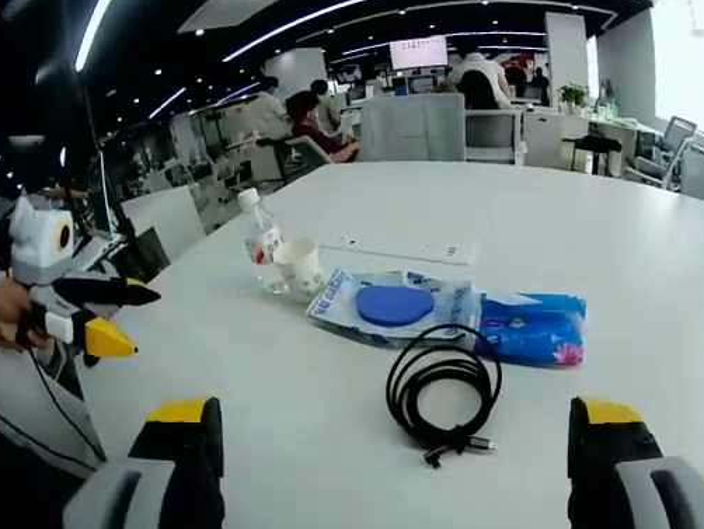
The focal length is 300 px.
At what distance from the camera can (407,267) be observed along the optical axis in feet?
1.628

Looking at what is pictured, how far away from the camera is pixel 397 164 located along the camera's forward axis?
1.068 m

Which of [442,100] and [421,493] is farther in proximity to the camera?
[442,100]

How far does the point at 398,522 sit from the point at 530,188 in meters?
0.810

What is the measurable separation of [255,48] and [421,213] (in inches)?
222.87

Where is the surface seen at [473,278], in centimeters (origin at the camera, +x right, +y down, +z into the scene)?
(18.8, 2.2, 43.5)

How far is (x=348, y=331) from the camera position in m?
0.400

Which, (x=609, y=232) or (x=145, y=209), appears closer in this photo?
(x=609, y=232)

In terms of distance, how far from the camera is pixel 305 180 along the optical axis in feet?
3.704

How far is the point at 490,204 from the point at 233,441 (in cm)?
69.1

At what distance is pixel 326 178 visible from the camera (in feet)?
3.539

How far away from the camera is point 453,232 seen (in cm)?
56.8

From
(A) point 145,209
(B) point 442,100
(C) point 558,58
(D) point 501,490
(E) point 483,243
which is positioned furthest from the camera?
(C) point 558,58

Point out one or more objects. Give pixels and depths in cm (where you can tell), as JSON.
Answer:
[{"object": "cable", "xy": [443, 393]}, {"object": "packet", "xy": [460, 310], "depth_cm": 34.7}]

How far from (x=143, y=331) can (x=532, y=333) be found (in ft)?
2.243

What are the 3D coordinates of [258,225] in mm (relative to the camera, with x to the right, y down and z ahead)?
(-149, -62, 454)

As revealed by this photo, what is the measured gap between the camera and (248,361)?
38.9 cm

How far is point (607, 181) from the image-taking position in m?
0.679
